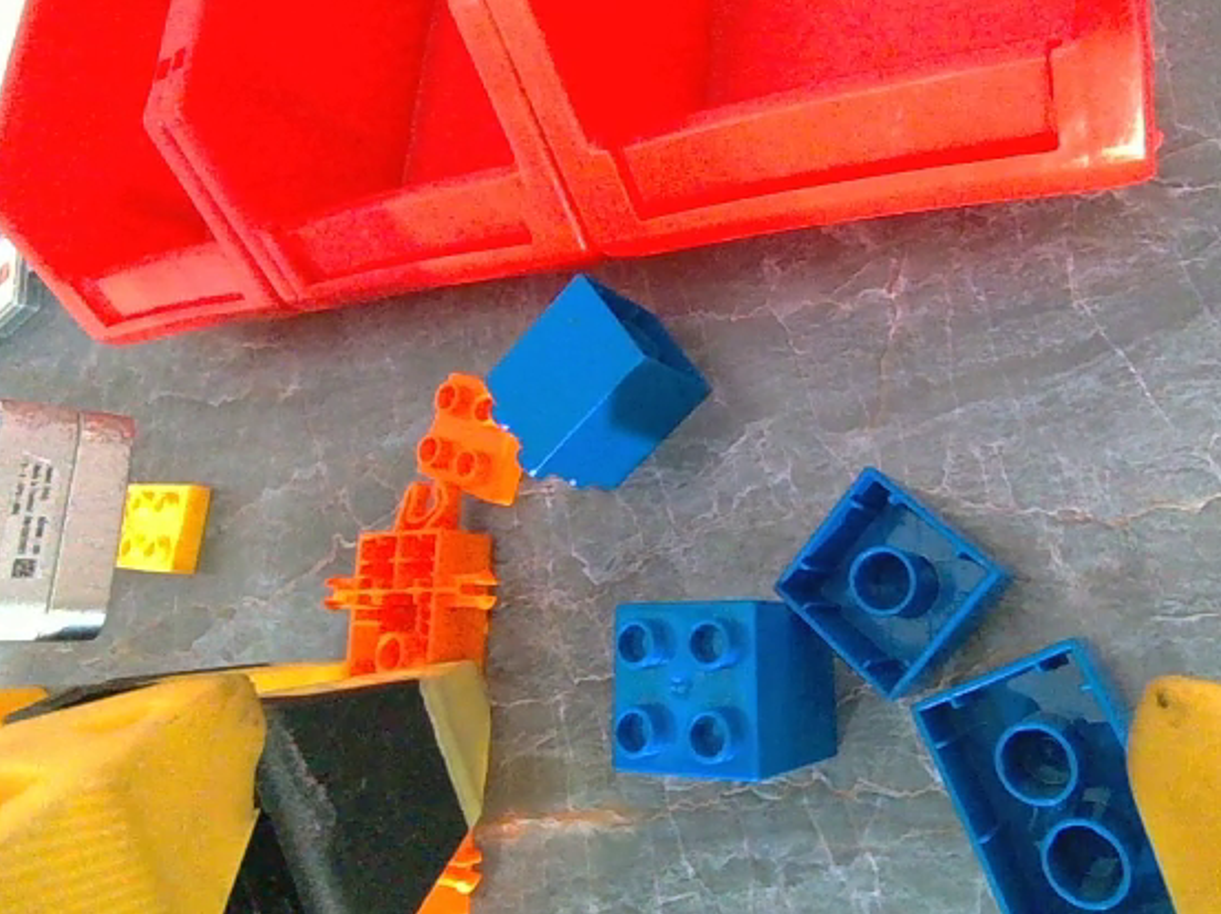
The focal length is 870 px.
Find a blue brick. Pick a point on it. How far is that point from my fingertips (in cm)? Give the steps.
Where the fingertips would meet: at (699, 719), depth ~ 9.3 cm
Blue brick: at (595, 385), depth ~ 19.9 cm
Forward = object depth - fingertip depth = 19.9 - 9.3 = 10.6 cm
Right of the fingertips ~ -2.3 cm
Down from the fingertips ~ -3.7 cm
Total distance = sqrt(forward**2 + right**2 + down**2) = sqrt(10.6**2 + (-2.3)**2 + (-3.7)**2) = 11.5 cm
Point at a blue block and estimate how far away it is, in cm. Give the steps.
Position in the image: (723, 683)
Opposite edges: (724, 601), (724, 778)
Size in pixels = 778 - 601 = 177 px
Real size ~ 3.1 cm
Distance = focal length * real size / size in pixels = 870 * 3.1 / 177 = 15.2 cm
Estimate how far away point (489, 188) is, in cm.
21.5
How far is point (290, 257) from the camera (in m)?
0.25
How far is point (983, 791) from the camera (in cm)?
15.1
